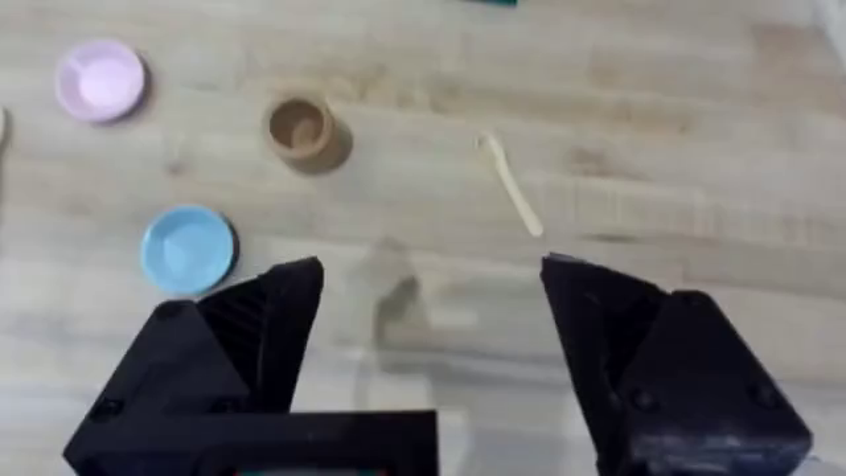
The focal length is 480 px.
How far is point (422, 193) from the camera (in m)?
0.448
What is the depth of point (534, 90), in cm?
46.8
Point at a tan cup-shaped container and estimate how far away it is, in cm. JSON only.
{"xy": [300, 128], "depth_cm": 43.7}
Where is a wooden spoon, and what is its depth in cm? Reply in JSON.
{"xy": [510, 185], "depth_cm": 44.7}
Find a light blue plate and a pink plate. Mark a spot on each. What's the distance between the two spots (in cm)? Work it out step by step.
Light blue plate: pixel (188, 247), depth ≈ 42.8 cm
Pink plate: pixel (101, 79), depth ≈ 44.8 cm
Offset across the image ≈ 18.1 cm
Depth offset = 44.8 - 42.8 = 2.0 cm
Distance = √(offset across the image² + depth offset²) = √(18.1² + 2.0²) = 18.2 cm
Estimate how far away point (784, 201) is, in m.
0.460
